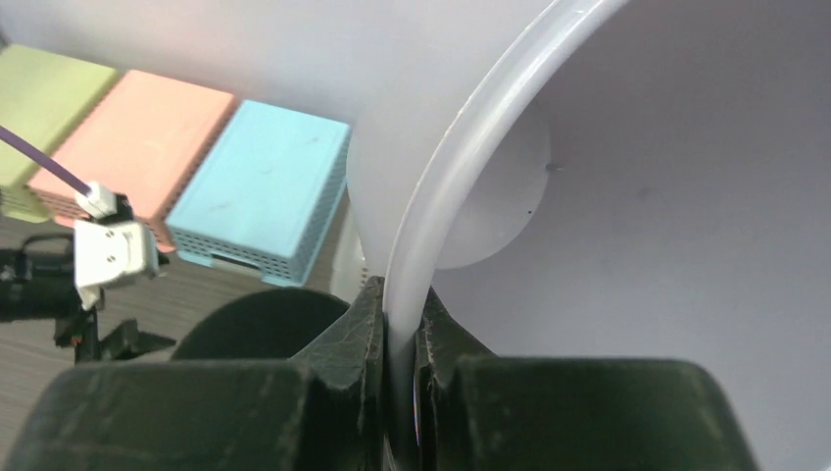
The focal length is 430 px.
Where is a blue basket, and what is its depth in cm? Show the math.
Position in the image: (249, 220)
Edges: (196, 173), (335, 211)
Apparent size = √((335 - 196)² + (211 - 173)²) = 144 px
Physical size ≈ 21.9 cm
Distance = focal length × physical size / apparent size = 430 × 21.9 / 144 = 65.4 cm
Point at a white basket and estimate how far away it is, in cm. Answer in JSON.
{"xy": [350, 272], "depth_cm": 67.9}
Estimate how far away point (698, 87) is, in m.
0.157
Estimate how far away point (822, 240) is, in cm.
17.4
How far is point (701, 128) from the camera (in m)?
0.167
